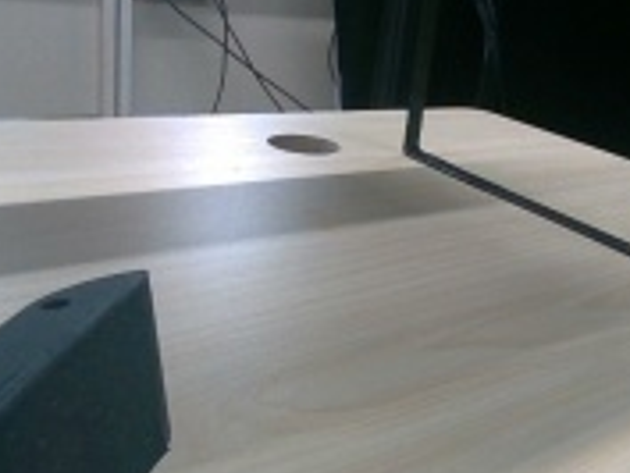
Of the two, pixel (478, 268) and pixel (254, 464), the farther is pixel (478, 268).
Depth comparison of pixel (26, 37) and pixel (211, 243): the farther is pixel (26, 37).
The range from the camera to pixel (382, 37) is 174.8 cm.
Of pixel (33, 190) and pixel (33, 8), the one nearer the lens is pixel (33, 190).
The real-world distance between pixel (33, 8) and pixel (33, 190) is approximately 138.4 cm.
The Euclidean distance from pixel (382, 37) to pixel (478, 268) measures 147.2 cm.
Straight-line distance, pixel (211, 243) to pixel (254, 464): 15.3 cm.
